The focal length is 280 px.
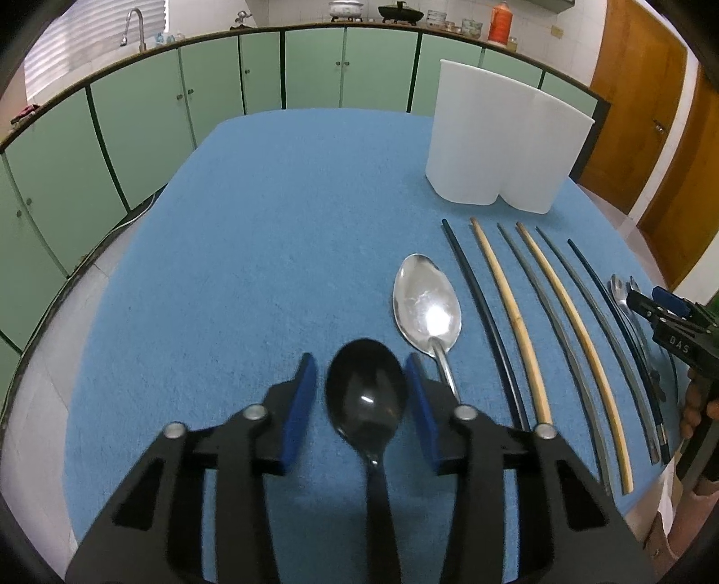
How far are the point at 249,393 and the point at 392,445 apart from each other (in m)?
0.070

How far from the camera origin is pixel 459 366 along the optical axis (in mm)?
133

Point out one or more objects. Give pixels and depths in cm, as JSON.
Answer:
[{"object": "black spoon", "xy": [366, 395], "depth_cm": 10.4}, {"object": "silver spoon", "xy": [426, 310], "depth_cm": 13.7}, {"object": "blue table cloth", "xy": [269, 224], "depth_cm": 18.8}, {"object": "white two-compartment holder", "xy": [503, 144], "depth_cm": 17.6}]

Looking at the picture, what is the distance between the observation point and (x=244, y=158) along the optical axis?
0.835 feet

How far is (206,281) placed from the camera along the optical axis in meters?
0.154

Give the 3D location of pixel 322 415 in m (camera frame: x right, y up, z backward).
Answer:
(-0.017, -0.053, -0.115)

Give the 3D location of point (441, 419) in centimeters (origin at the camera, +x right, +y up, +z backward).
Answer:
(2.4, -3.8, -7.6)

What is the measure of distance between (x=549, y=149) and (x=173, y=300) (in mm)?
316

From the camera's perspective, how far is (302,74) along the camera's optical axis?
1.416 meters

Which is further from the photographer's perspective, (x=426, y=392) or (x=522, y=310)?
(x=522, y=310)

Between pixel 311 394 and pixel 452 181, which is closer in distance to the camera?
pixel 311 394

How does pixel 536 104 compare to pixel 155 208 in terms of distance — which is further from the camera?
pixel 155 208

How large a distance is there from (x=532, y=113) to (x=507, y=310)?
0.161 meters

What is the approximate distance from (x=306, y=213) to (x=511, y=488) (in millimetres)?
217

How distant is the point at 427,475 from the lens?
3.92 inches

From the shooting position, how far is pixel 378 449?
0.318 ft

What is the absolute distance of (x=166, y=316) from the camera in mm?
137

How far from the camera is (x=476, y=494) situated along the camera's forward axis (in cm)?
4.6
